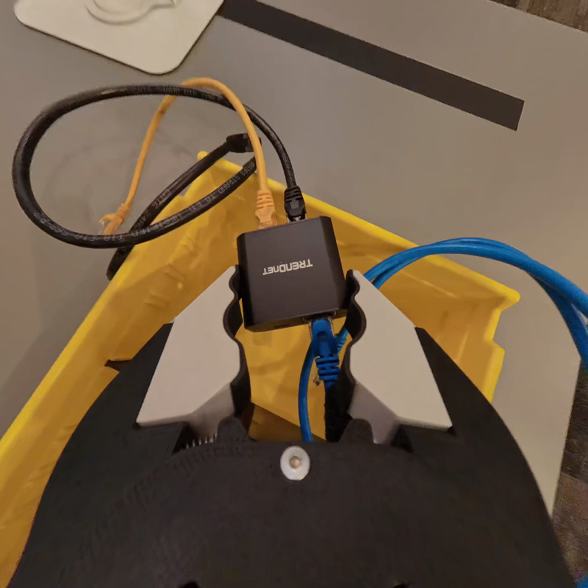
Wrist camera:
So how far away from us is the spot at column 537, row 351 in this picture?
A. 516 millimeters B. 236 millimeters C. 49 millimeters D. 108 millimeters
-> B
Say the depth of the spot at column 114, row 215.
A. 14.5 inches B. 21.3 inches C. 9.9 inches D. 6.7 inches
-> C
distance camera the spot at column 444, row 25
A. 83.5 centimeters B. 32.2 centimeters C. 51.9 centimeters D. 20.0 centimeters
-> B
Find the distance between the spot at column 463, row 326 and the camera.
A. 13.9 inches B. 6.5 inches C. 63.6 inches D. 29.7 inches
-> B
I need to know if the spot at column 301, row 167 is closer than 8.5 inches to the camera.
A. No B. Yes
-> A
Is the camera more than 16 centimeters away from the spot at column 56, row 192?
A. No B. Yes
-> B
